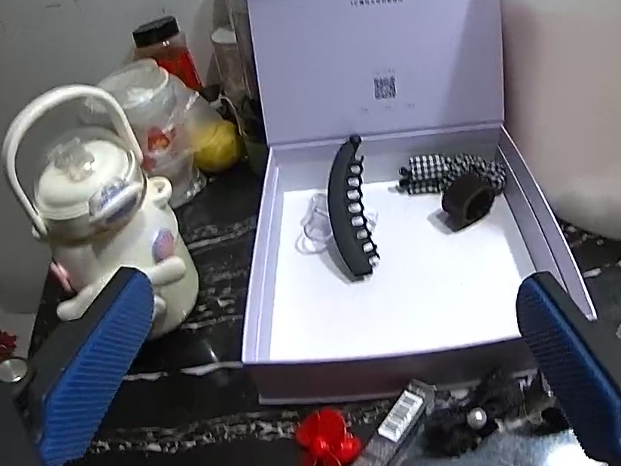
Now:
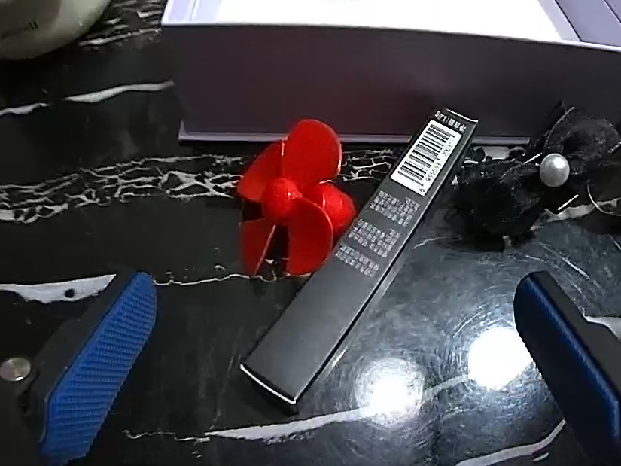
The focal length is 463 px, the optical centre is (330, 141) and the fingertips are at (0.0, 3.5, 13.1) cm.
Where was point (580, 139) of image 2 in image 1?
[497, 399]
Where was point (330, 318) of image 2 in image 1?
out of view
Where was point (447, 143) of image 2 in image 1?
[413, 407]
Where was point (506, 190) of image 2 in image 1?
[449, 431]
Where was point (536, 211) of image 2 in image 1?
[469, 439]
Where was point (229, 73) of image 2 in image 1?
[284, 377]
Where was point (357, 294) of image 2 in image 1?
out of view
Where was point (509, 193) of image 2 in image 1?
[451, 432]
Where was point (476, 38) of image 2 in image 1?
[434, 353]
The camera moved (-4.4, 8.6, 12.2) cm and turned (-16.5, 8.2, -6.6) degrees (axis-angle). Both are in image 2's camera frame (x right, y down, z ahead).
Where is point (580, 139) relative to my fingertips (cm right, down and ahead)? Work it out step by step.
Match in image 1: (497, 399)
Lens distortion: noticeable, but triangulation still works here
With the camera's turn undone = (497, 399) rotated by (16.5, -8.2, 6.6) degrees = (393, 250)
Parallax in x = 393 - 580 = -187 px
Pixels from centre = 393 - 330 = 63 px
Depth = (focal length × move right - pixels from centre × move ahead) / parallax = (463 × (-4.4) - 63 × 12.2) / (-187) = (-2037.2 - 768.6) / (-187) = -2805.8 / (-187) = 15.0 cm
Right of the camera ≈ 9.1 cm
Down from the camera ≈ -0.1 cm
From the fingertips = (right, down, depth) - fingertips = (9.1, -0.1, 15.0) - (0.0, 3.5, 13.1) = (9.1, -3.6, 1.9) cm
Between the fingers? no
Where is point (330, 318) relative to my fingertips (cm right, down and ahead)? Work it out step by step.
Match in image 1: out of view, so can't triangulate
Depth ≈ 12.1 cm
Right of the camera ≈ 0.0 cm
Down from the camera ≈ 4.9 cm
From the fingertips = (right, down, depth) - fingertips = (0.0, 4.9, 12.1) - (0.0, 3.5, 13.1) = (0.0, 1.4, -1.0) cm
Between the fingers? maybe
